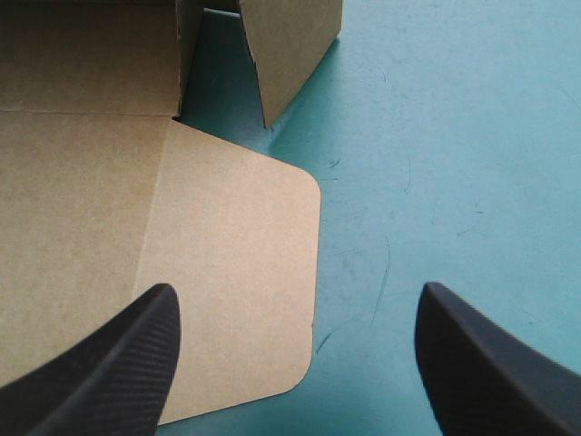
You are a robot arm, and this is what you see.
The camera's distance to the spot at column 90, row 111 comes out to 293 mm.
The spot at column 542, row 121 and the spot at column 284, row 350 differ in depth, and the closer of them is the spot at column 284, row 350.
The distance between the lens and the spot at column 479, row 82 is 300 mm.
